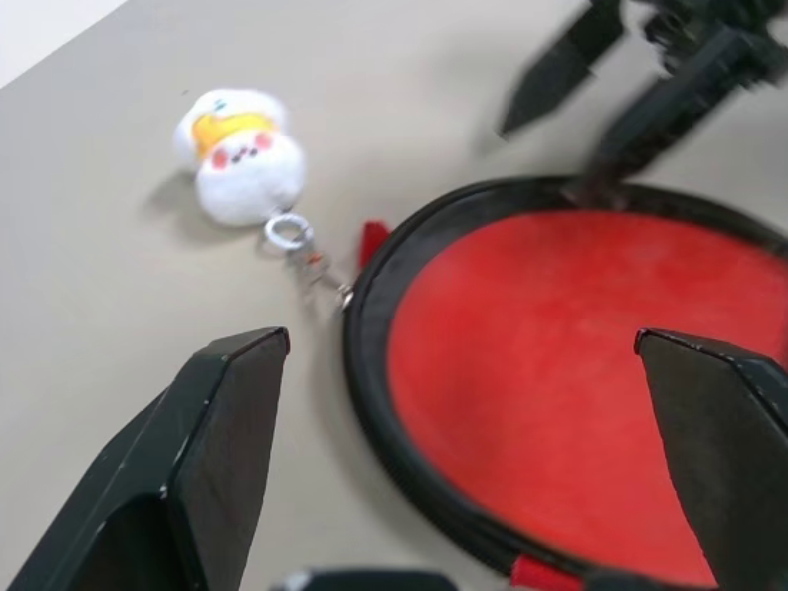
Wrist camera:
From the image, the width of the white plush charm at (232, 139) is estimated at 5 centimetres.
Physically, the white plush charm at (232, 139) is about 7 centimetres in length.
